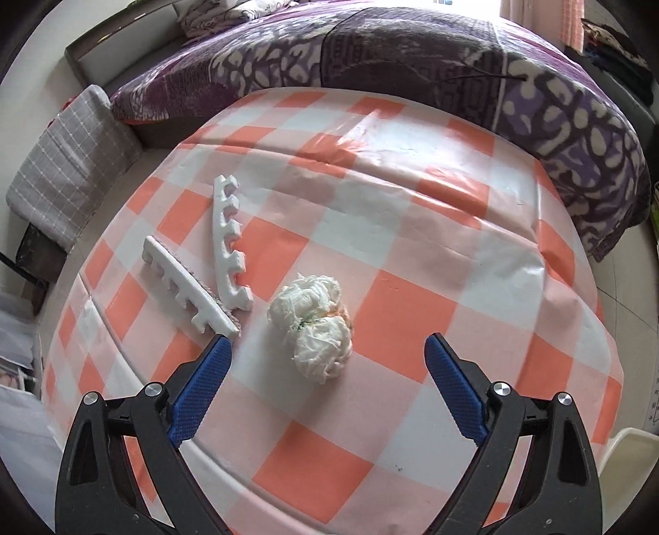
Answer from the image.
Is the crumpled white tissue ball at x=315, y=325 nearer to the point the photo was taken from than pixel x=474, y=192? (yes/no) yes
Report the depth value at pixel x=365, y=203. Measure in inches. Looks like 7.3 inches.
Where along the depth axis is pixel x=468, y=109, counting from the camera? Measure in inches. Estimated at 9.5 inches.
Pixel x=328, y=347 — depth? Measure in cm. Pixel x=328, y=347 sits about 11.9 centimeters away.
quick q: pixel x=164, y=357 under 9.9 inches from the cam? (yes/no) yes
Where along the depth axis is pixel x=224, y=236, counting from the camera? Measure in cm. That's 17.9 centimeters.
